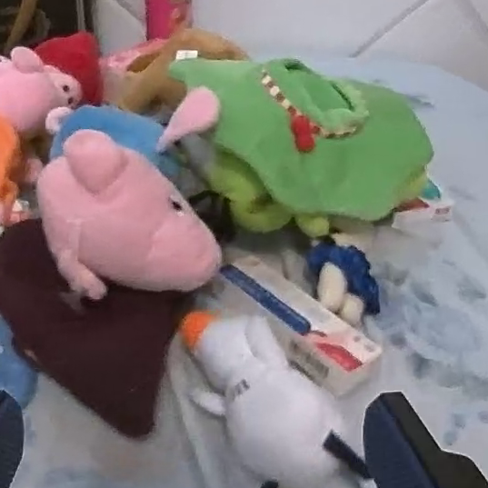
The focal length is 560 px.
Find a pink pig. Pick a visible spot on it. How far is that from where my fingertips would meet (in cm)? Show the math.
Where the fingertips would meet: pixel (199, 403), depth ≈ 12.9 cm
Pink pig: pixel (116, 220), depth ≈ 31.2 cm
Ahead = object depth - fingertip depth = 31.2 - 12.9 = 18.3 cm
Right of the fingertips ≈ -4.5 cm
Down from the fingertips ≈ -5.2 cm
Distance = √(ahead² + right² + down²) = √(18.3² + (-4.5)² + (-5.2)²) = 19.5 cm
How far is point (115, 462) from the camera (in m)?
0.327
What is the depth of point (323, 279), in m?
0.402
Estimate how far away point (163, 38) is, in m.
0.722
